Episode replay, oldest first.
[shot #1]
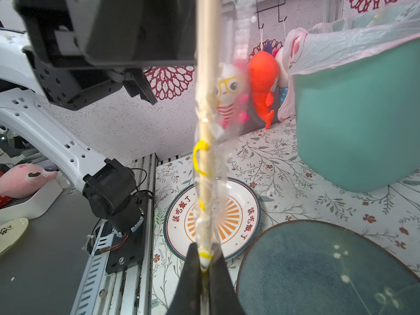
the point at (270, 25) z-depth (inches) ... 22.1
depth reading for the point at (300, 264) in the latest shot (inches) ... 10.4
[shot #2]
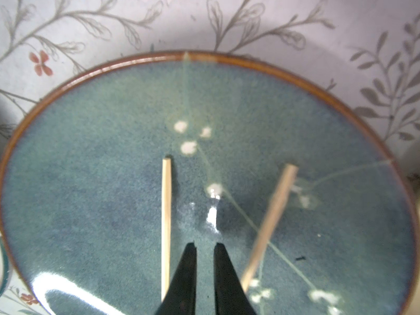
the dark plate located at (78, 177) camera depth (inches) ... 3.6
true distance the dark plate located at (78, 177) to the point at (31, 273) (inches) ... 2.9
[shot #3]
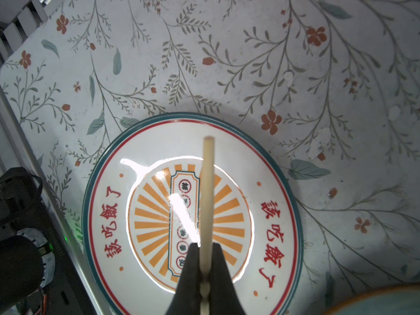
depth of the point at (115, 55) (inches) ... 7.2
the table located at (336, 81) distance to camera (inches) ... 5.9
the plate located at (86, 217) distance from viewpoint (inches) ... 6.8
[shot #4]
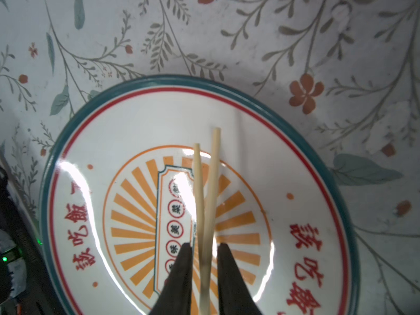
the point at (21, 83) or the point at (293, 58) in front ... point at (293, 58)
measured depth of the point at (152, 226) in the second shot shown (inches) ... 4.3
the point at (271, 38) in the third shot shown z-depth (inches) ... 6.2
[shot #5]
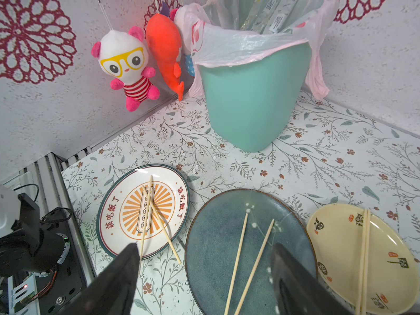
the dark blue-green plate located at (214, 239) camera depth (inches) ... 13.2
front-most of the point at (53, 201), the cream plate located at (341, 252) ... cream plate located at (341, 252)
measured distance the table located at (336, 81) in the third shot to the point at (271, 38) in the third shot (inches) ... 2.6
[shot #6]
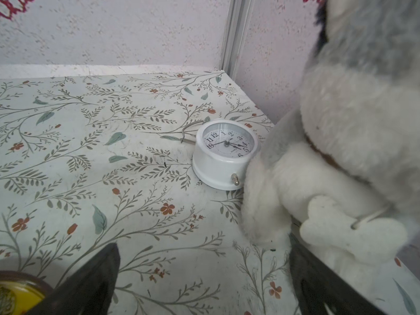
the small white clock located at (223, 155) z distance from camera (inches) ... 8.4
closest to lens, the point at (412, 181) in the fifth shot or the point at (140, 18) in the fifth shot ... point at (412, 181) in the fifth shot
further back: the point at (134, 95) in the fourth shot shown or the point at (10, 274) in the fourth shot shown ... point at (10, 274) in the fourth shot shown
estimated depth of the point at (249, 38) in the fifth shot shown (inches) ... 9.6
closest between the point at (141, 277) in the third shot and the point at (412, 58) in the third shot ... point at (412, 58) in the third shot
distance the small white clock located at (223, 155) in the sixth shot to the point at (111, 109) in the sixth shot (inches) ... 8.8
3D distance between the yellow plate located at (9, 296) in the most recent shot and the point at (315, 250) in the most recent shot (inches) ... 8.8
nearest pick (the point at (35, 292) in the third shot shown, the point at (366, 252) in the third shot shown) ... point at (366, 252) in the third shot shown
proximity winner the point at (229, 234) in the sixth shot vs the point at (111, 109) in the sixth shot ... point at (229, 234) in the sixth shot
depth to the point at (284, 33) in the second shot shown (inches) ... 3.0
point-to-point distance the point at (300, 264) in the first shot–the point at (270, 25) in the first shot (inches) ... 24.5
